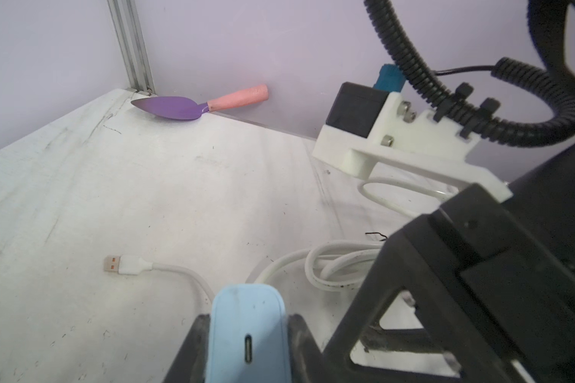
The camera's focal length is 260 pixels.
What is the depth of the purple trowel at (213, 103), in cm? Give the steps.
Physical size ≈ 20.2 cm
Endpoints: (145, 111), (268, 97)
Apparent size = √((268 − 145)² + (111 − 97)²) = 124 px
Depth = focal length × physical size ÷ apparent size = 260 × 20.2 ÷ 124 = 42.4 cm
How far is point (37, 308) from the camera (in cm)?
20.0
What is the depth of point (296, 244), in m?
0.25
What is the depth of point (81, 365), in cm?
17.5
